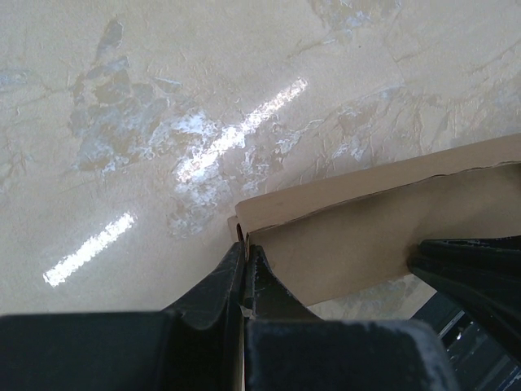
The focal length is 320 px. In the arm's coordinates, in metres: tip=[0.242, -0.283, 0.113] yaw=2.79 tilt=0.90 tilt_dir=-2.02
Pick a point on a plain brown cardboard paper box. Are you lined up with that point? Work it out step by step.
Plain brown cardboard paper box: pixel (337, 236)
Going straight down, the gripper lands at: (236, 235)
Offset right in the image ≈ 0.048 m
Offset up in the image ≈ 0.006 m
Image right, in the arm's axes = (cos(yaw), sin(yaw)) = (cos(2.79), sin(2.79)) = (-0.939, 0.344)
Image up, in the arm's axes = (-sin(yaw), cos(yaw)) = (-0.344, -0.939)
Move = offset right · image right + offset up · image up = 0.048 · (-0.939, 0.344) + 0.006 · (-0.344, -0.939) = (-0.047, 0.011) m
Goal = tip + move = (0.242, -0.283) + (-0.047, 0.011) = (0.195, -0.272) m
Length of the move = √((-0.047)² + 0.011²) = 0.048 m
Lined up (within 0.02 m)? 0.048 ≥ 0.02, so no
